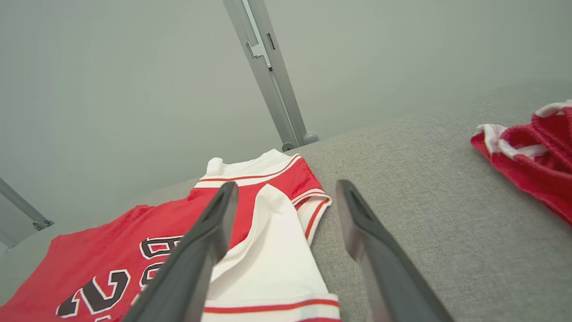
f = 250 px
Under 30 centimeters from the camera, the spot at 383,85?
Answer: nope
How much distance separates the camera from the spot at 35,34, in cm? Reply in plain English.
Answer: From the lens, the spot at 35,34 is about 53.8 centimeters away.
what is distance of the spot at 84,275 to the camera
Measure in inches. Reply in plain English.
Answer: The estimated depth of the spot at 84,275 from the camera is 10.5 inches.
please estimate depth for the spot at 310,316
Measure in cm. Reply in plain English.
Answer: The distance from the camera to the spot at 310,316 is 14.8 centimeters.
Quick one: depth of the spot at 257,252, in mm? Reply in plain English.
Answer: The range from the camera to the spot at 257,252 is 200 millimeters.
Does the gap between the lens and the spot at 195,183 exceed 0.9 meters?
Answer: nope
